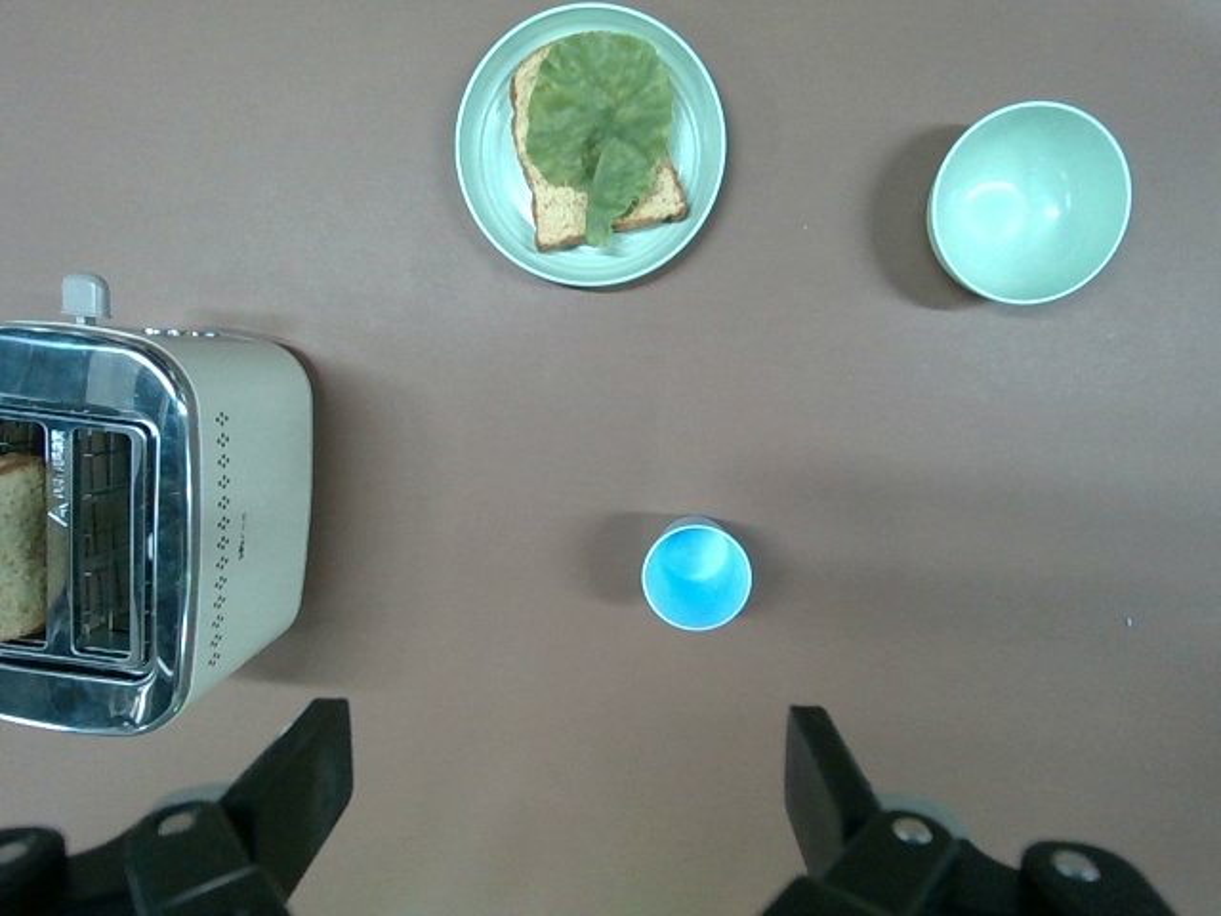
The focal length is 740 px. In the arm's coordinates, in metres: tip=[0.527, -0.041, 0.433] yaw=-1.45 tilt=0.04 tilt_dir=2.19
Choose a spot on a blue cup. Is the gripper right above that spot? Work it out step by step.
Blue cup: pixel (697, 571)
Where the gripper would land: (624, 484)
Offset right in the picture ~ 0.057 m
Offset up in the picture ~ -0.070 m
Picture right, in the arm's axes = (cos(yaw), sin(yaw)) = (cos(-1.45), sin(-1.45)) = (0.121, -0.993)
Picture up, in the arm's axes = (-sin(yaw), cos(yaw)) = (0.993, 0.121)
Move = offset right * picture right + offset up * picture up = 0.057 * (0.121, -0.993) + (-0.070) * (0.993, 0.121) = (-0.063, -0.065) m
Target = tip + move = (0.527, -0.041) + (-0.063, -0.065) = (0.464, -0.106) m
Distance to move = sqrt((-0.063)**2 + (-0.065)**2) = 0.091 m
Lined up (within 0.02 m)? 0.091 >= 0.02, so no
